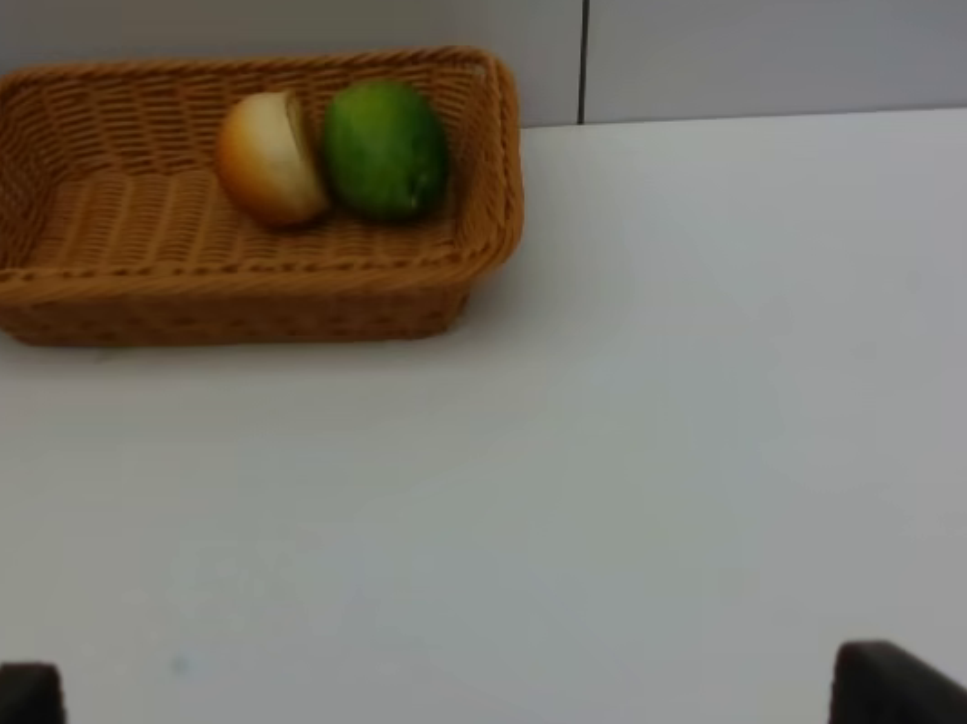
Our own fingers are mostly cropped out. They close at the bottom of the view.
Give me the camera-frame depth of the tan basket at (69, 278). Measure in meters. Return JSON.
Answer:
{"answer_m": 0.465}
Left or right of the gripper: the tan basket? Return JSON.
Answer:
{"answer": "left"}
